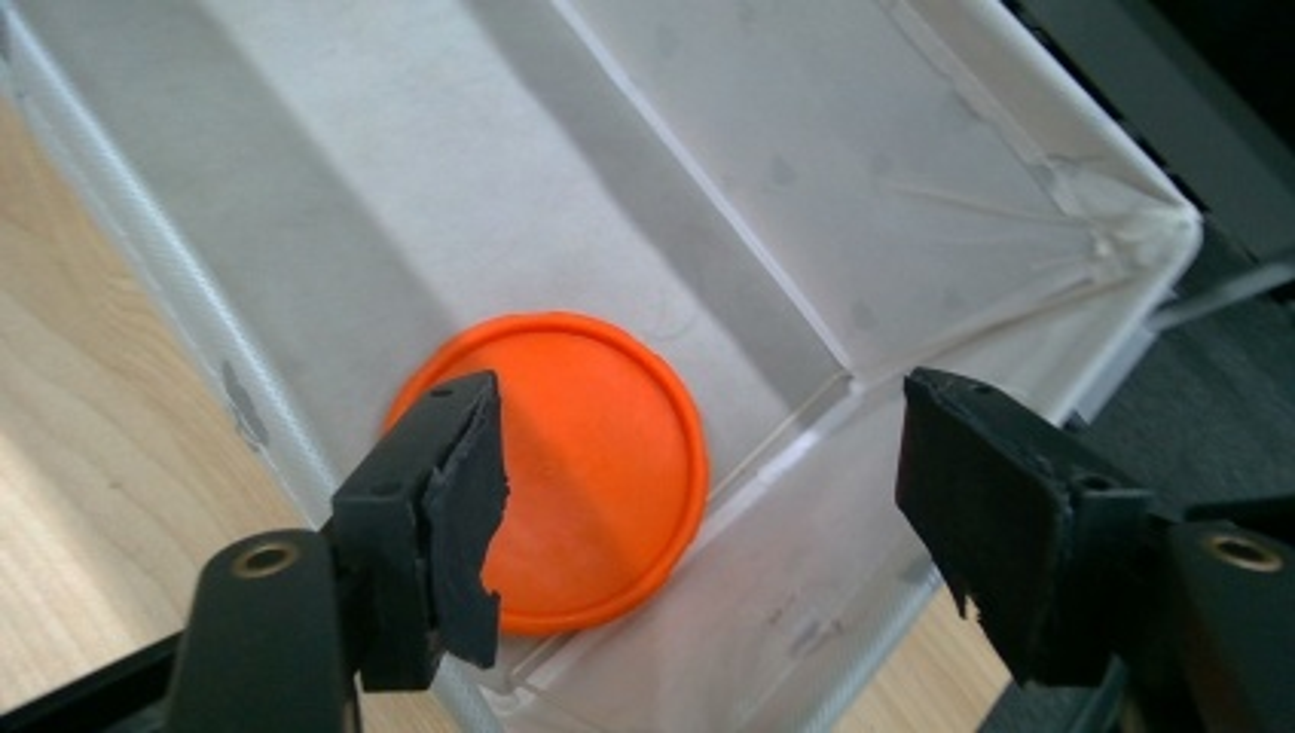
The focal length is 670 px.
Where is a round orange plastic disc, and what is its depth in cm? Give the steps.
Location: (606, 447)
Edge pixels: (489, 321), (643, 596)
Size in the image = √((643 − 489)² + (596 − 321)²) = 315 px
Physical size ≈ 14.6 cm
Distance = focal length × physical size / size in the image = 670 × 14.6 / 315 = 31.1 cm
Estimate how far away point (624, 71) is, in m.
0.414
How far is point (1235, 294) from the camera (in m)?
1.332
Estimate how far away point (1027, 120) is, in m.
0.258
